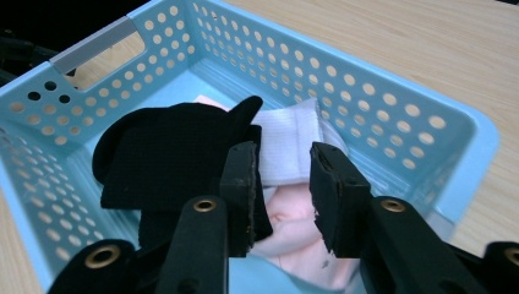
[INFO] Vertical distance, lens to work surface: 205 mm
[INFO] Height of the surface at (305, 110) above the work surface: 37 mm
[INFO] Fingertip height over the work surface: 108 mm
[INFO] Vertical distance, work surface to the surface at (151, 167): 31 mm
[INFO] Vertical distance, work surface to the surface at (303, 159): 29 mm
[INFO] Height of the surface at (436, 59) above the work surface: 0 mm
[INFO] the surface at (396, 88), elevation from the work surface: 80 mm
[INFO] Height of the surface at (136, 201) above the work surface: 28 mm
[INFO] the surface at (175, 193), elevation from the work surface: 29 mm
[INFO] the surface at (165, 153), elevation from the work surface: 32 mm
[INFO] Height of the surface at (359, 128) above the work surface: 30 mm
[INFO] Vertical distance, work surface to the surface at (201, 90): 0 mm
